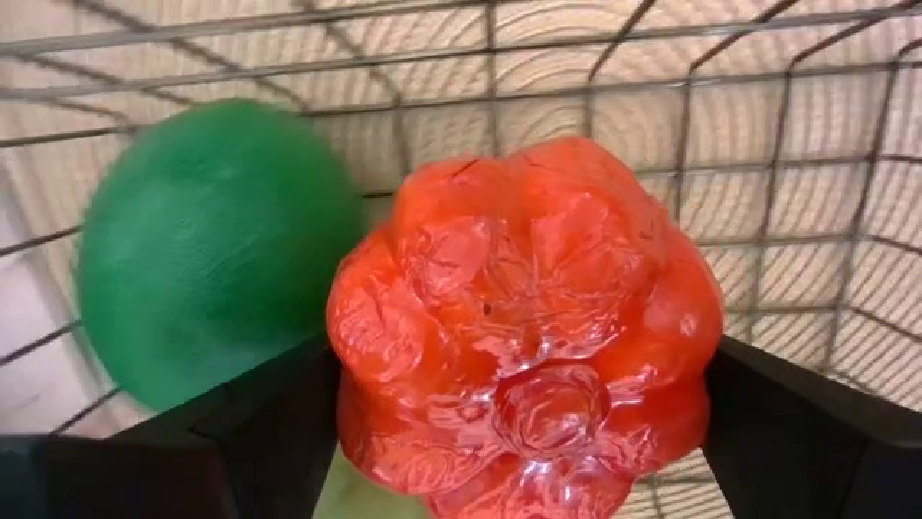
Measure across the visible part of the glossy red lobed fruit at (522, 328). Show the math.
Real size ≈ 6.8 cm
Edges: (329, 328), (722, 328)
Apparent size = 722 − 329 = 393 px
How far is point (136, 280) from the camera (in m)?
0.091
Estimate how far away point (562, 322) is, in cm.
7.4
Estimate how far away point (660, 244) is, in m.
0.077
